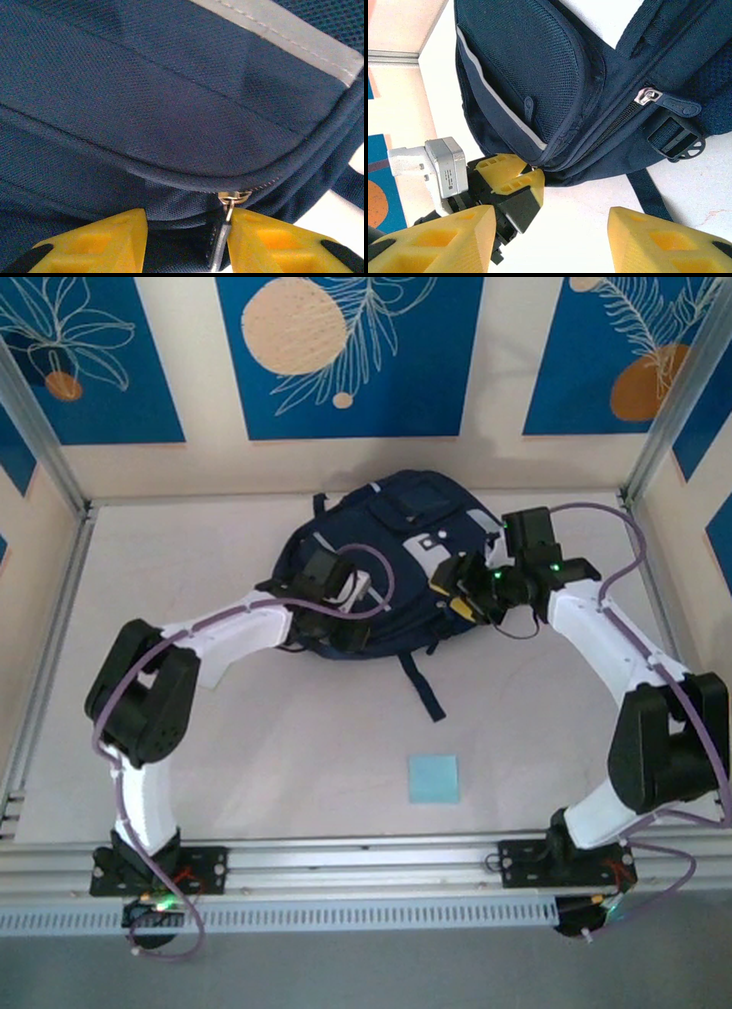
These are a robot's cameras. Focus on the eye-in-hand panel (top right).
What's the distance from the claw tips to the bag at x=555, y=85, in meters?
approx 0.109m

